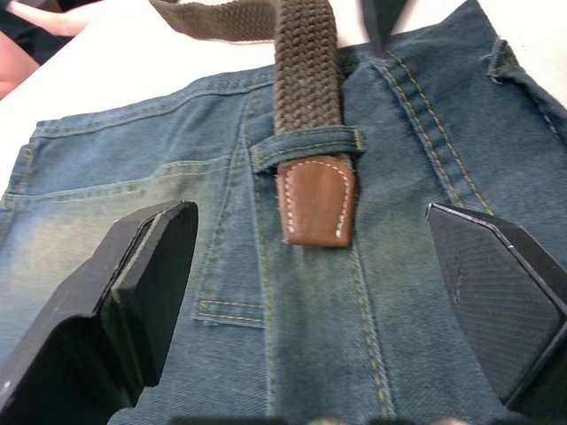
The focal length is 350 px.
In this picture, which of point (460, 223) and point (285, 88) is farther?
point (285, 88)

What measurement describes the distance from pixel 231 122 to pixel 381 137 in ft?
0.337

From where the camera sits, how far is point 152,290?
0.216 feet

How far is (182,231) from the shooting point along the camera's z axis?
0.084m

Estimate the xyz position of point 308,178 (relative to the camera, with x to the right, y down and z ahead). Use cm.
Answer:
(1.1, -1.4, 15.1)

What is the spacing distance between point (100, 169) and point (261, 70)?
0.146m

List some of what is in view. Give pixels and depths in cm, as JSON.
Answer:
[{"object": "braided belt", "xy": [306, 63], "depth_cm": 18.4}]

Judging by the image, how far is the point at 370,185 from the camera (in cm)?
15.0

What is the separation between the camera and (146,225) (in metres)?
0.073

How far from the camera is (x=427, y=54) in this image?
169 mm

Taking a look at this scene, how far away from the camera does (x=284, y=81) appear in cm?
18.0

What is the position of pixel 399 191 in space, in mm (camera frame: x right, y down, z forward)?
(48, -8, 143)

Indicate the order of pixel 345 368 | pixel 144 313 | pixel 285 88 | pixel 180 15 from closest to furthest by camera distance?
pixel 144 313
pixel 345 368
pixel 285 88
pixel 180 15

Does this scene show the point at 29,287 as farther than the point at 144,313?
Yes

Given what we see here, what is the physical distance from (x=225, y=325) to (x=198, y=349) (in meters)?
0.015

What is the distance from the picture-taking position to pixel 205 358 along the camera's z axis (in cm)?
14.2

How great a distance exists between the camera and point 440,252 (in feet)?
0.306

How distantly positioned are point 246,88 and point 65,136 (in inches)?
7.96
